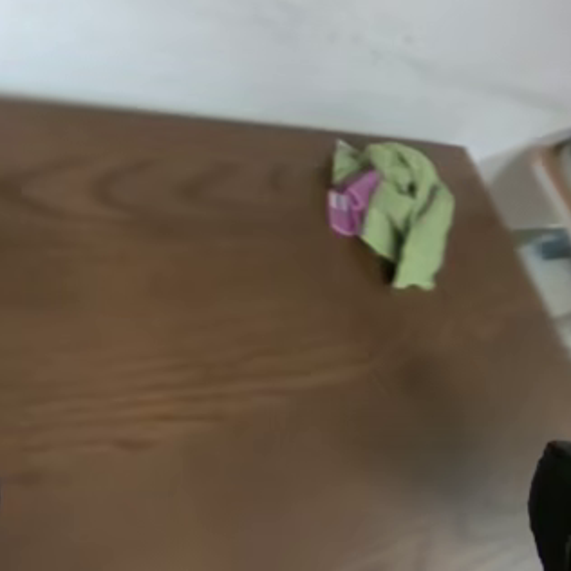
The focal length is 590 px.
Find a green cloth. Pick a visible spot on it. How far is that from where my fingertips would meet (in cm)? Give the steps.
Where the fingertips would meet: pixel (251, 469), depth: about 9.5 cm
Green cloth: pixel (411, 203), depth: about 79.5 cm
Ahead = object depth - fingertip depth = 79.5 - 9.5 = 70.0 cm
Right of the fingertips: about 20.8 cm
Down from the fingertips: about -11.3 cm
Distance = sqrt(ahead^2 + right^2 + down^2) = sqrt(70.0^2 + 20.8^2 + (-11.3)^2) = 73.9 cm
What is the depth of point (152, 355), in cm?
53.4
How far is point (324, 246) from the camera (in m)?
0.750
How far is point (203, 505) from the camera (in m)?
0.497
